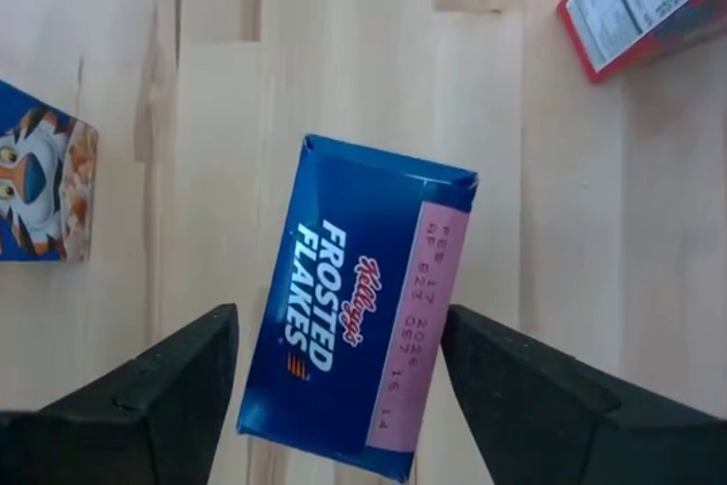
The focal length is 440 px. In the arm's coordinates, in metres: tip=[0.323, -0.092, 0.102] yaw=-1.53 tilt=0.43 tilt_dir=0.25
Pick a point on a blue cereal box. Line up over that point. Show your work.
Blue cereal box: pixel (380, 209)
Spot straight below the gripper: (341, 322)
Gap right in the image ≈ 0.009 m
Gap up in the image ≈ 0.027 m
Image right, in the arm's axes = (cos(yaw), sin(yaw)) = (cos(-1.53), sin(-1.53)) = (0.041, -0.999)
Image up, in the arm's axes = (-sin(yaw), cos(yaw)) = (0.999, 0.041)
Move = gap right · image right + gap up · image up = 0.009 · (0.041, -0.999) + 0.027 · (0.999, 0.041) = (0.027, -0.008) m
Target = tip + move = (0.323, -0.092) + (0.027, -0.008) = (0.350, -0.100) m
Length of the move = √(0.027² + (-0.008)²) = 0.028 m
Lined up already (within 0.02 m)? 0.028 ≥ 0.02, so no
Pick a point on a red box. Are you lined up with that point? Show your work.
Red box: pixel (625, 31)
Spot straight below the gripper: (341, 322)
Gap right in the image ≈ 0.115 m
Gap up in the image ≈ 0.111 m
Image right, in the arm's axes = (cos(yaw), sin(yaw)) = (cos(-1.53), sin(-1.53)) = (0.041, -0.999)
Image up, in the arm's axes = (-sin(yaw), cos(yaw)) = (0.999, 0.041)
Move = gap right · image right + gap up · image up = 0.115 · (0.041, -0.999) + 0.111 · (0.999, 0.041) = (0.116, -0.110) m
Target = tip + move = (0.323, -0.092) + (0.116, -0.110) = (0.439, -0.202) m
Length of the move = √(0.116² + (-0.110)²) = 0.160 m
Lined up (within 0.02 m)? 0.160 ≥ 0.02, so no
